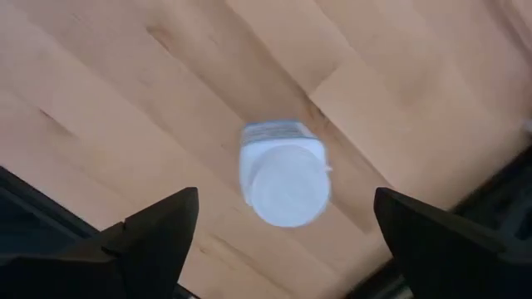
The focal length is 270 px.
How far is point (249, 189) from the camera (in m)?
0.13
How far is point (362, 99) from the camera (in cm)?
19.8
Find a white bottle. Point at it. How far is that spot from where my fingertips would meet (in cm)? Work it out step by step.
Where the fingertips would meet: pixel (289, 196), depth ≈ 10.9 cm
White bottle: pixel (285, 183), depth ≈ 12.5 cm
Ahead = object depth − fingertip depth = 12.5 − 10.9 = 1.6 cm
Right of the fingertips ≈ 0.0 cm
Down from the fingertips ≈ -0.3 cm
Distance = √(ahead² + right² + down²) = √(1.6² + 0.0² + (-0.3)²) = 1.6 cm
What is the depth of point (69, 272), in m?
0.04
